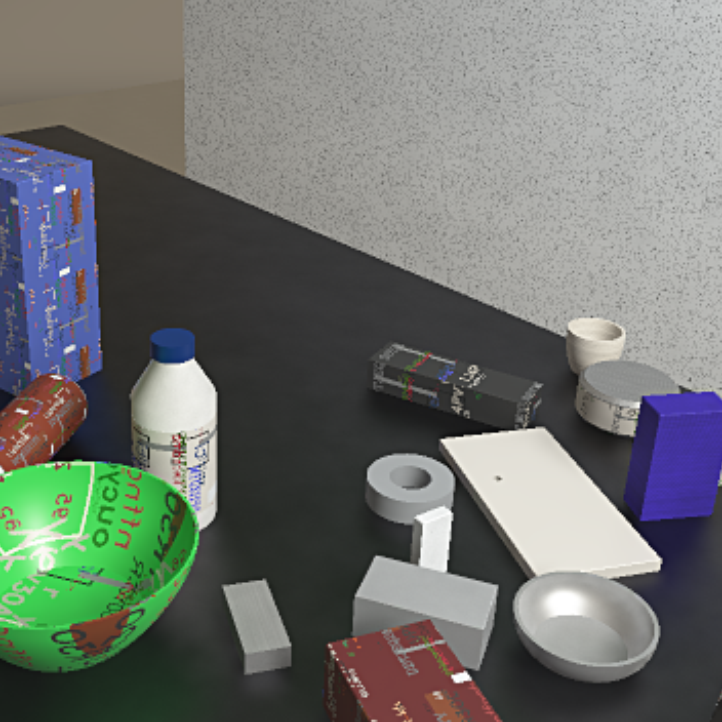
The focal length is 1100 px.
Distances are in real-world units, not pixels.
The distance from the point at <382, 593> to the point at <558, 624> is 12.0 cm.
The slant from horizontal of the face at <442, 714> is 0°.
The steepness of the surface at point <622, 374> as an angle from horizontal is 0°.
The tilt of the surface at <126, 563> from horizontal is 51°.
